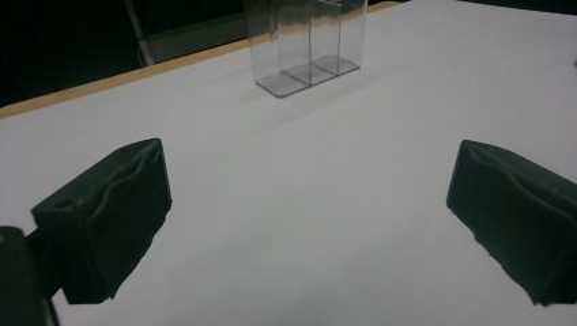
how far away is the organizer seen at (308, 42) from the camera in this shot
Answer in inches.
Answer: 12.2in
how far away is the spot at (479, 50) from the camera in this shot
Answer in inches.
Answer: 15.6in
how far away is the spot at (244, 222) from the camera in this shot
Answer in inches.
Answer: 7.7in
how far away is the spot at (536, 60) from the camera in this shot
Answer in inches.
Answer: 14.3in
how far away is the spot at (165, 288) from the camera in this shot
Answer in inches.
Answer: 6.4in
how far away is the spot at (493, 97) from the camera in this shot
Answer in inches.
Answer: 11.9in
